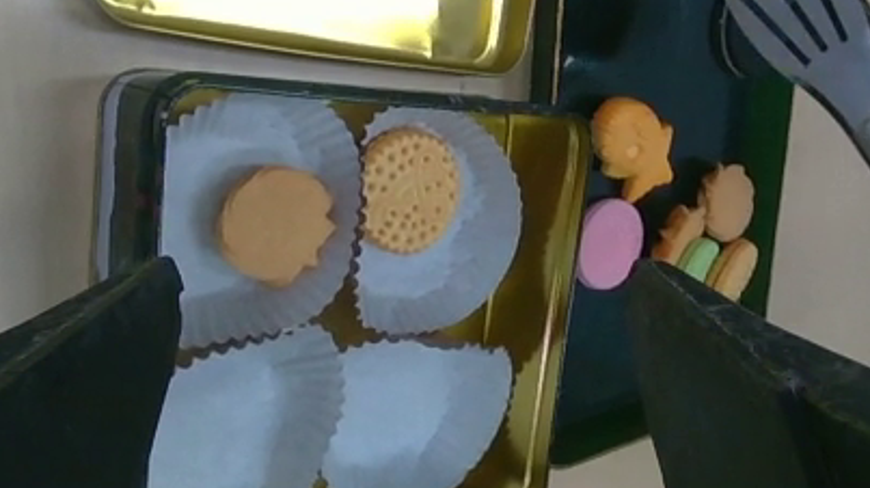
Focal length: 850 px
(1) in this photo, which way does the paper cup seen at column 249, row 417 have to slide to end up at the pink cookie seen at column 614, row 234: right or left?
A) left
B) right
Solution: B
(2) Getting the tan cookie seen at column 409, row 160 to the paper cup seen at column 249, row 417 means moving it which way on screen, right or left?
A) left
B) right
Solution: A
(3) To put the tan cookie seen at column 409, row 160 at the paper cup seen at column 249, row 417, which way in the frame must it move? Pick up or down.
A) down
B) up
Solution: A
